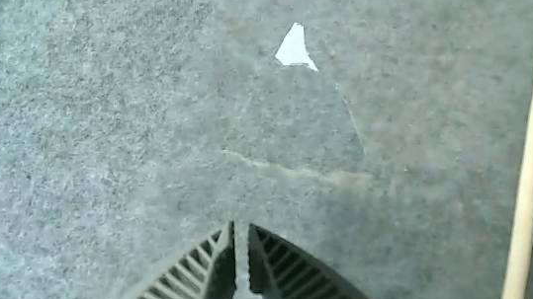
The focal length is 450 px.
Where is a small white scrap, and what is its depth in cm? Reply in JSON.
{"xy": [294, 47], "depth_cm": 19.0}
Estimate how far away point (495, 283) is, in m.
0.148
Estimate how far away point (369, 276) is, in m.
0.159
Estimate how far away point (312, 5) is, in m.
0.193
